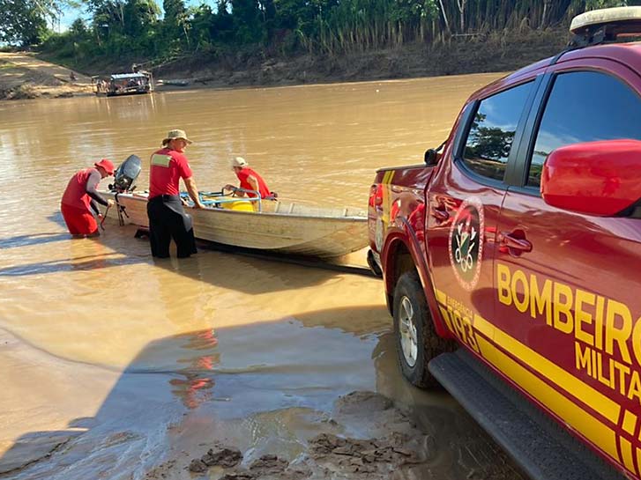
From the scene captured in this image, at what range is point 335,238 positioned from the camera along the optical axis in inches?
270

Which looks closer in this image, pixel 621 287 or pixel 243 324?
pixel 621 287

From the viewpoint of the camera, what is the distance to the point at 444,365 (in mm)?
3414

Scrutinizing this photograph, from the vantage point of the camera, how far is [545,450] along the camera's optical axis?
2.41 metres

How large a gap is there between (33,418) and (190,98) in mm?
45770

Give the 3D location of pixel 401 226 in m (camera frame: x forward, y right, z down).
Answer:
(3.89, 0.51, -0.08)

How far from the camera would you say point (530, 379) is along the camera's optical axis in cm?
251

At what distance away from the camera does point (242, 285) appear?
7028 mm

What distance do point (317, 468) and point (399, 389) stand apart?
1070mm

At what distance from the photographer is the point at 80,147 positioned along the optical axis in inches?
867

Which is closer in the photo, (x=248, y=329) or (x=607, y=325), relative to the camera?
(x=607, y=325)

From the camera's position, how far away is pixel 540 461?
7.68 ft

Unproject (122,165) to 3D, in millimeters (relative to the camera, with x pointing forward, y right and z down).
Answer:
(10793, -3432, -1303)

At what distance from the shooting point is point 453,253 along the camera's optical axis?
3110 millimetres

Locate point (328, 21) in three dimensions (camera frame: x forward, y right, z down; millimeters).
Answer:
(64060, 835, -22724)

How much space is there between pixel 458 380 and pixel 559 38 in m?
52.5

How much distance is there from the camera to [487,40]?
5259 centimetres

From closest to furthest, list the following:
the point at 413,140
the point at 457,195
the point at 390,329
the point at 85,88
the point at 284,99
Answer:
the point at 457,195 → the point at 390,329 → the point at 413,140 → the point at 284,99 → the point at 85,88

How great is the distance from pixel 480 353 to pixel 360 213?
4.72m

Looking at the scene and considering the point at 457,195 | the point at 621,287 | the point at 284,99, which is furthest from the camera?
the point at 284,99

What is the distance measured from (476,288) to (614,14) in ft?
4.27

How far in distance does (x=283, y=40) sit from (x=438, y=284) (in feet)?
223

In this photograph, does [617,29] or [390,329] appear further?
[390,329]
